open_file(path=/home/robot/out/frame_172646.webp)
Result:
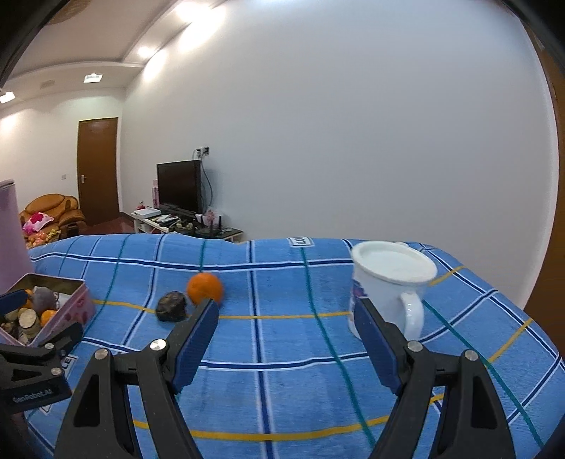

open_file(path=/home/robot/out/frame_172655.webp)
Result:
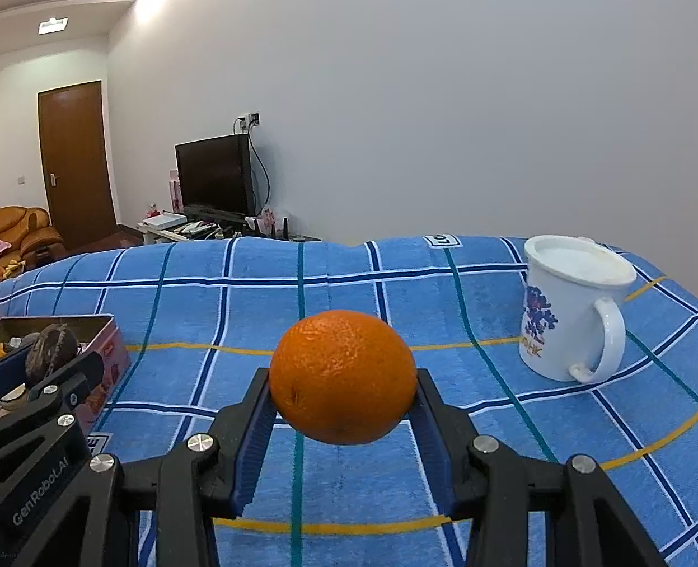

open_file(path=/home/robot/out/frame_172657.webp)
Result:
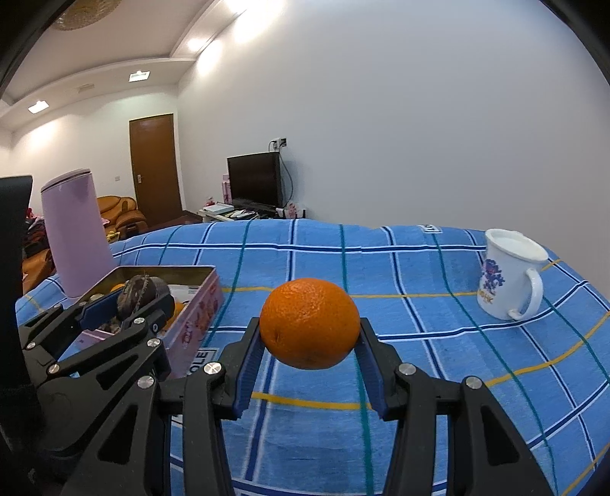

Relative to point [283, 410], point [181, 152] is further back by 328 centimetres.
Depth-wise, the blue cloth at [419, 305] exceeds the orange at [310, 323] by 18 centimetres.
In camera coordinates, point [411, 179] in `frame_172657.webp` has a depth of 112 centimetres.
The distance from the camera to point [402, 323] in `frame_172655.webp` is 32 centimetres.
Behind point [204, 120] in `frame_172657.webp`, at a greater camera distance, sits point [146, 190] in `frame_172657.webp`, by 81 centimetres.
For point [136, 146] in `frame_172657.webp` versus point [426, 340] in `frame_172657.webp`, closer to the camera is point [426, 340] in `frame_172657.webp`.
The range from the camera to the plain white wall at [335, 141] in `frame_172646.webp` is 108 centimetres.
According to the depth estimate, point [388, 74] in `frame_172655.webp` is 116 centimetres from the camera.
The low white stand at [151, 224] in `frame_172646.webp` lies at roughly 171 centimetres from the camera.
